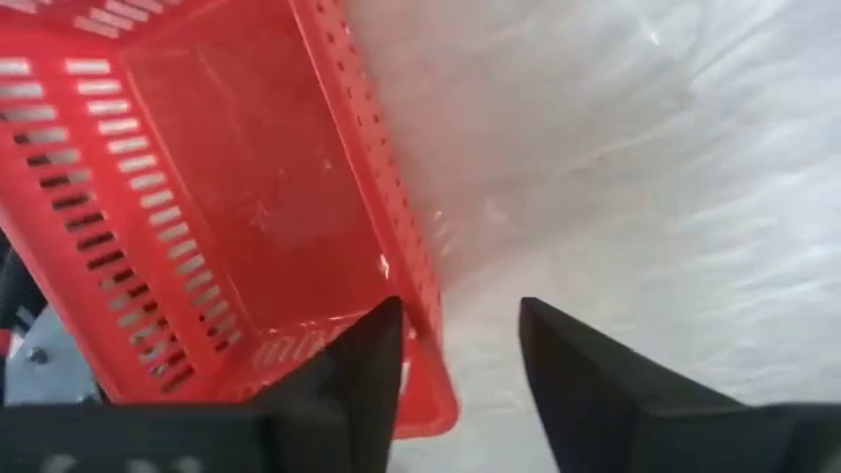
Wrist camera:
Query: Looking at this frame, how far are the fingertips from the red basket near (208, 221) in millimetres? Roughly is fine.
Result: 140 mm
